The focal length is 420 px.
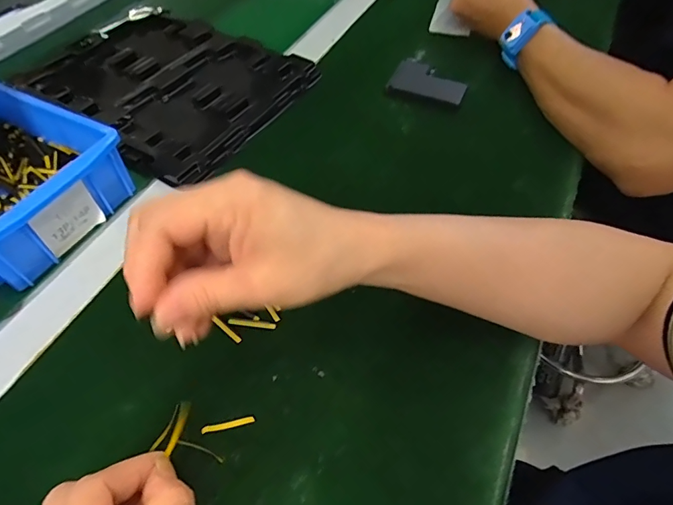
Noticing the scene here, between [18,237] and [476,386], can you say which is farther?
[18,237]

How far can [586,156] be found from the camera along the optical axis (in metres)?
0.41

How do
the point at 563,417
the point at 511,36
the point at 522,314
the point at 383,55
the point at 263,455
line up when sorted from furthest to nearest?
1. the point at 563,417
2. the point at 383,55
3. the point at 511,36
4. the point at 522,314
5. the point at 263,455

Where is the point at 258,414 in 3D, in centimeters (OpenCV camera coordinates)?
(-4.9, 10.1, 26.2)

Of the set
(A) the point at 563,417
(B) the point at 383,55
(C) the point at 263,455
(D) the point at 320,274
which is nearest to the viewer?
(D) the point at 320,274

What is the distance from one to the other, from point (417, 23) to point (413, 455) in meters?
0.55

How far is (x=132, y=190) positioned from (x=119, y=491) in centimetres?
25.7

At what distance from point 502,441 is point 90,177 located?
346 millimetres

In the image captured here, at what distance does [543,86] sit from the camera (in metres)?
0.43

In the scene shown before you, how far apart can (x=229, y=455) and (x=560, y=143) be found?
40.7cm

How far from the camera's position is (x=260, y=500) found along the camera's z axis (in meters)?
0.23

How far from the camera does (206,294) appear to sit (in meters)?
0.20

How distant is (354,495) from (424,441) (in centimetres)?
5.1

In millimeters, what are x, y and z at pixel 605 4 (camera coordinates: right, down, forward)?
(405, -373, 637)

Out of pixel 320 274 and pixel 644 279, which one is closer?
pixel 320 274

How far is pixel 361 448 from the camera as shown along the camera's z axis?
0.831 ft

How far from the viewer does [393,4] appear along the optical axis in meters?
0.60

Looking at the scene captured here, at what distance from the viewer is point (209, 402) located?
10.46 inches

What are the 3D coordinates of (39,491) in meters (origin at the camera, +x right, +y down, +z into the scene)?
(-0.166, 0.134, 0.235)

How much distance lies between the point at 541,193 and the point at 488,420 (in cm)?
23.8

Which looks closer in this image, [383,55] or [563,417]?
[383,55]

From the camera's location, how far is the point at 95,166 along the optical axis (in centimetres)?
32.6

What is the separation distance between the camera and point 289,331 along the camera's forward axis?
29.6 centimetres
